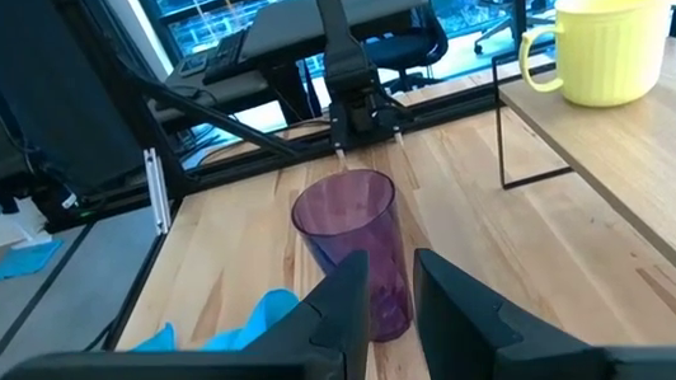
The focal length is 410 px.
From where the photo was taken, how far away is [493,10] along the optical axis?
130.21 inches

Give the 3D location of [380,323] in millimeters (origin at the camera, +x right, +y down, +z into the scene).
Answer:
(41, 127, 387)

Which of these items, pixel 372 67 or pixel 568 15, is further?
pixel 372 67

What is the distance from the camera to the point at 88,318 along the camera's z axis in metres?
1.886

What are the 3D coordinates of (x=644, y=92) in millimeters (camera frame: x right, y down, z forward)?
(275, -88, 353)

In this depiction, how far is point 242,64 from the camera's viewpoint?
1117 mm

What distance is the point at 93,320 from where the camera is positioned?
1.865 m

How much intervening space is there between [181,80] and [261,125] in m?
0.348

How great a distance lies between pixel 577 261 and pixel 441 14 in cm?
331.9

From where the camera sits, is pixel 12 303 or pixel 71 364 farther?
pixel 12 303

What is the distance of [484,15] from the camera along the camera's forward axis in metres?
3.318

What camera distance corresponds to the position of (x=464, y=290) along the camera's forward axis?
7.7 centimetres

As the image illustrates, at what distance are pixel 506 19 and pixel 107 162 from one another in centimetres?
322.3

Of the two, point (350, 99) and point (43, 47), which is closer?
point (350, 99)

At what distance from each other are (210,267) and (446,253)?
0.327 metres

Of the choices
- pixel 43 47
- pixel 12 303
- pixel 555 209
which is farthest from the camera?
pixel 43 47

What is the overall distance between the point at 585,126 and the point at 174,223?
0.623 meters

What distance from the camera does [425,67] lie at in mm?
2776

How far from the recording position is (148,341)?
487 mm

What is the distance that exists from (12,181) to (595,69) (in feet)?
2.887

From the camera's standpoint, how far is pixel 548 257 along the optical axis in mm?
429

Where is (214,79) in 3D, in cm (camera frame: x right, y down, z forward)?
(-33.9, -30.3, 114.8)

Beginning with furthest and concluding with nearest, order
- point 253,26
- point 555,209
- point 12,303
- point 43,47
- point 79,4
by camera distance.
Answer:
point 43,47 > point 12,303 > point 253,26 > point 79,4 > point 555,209
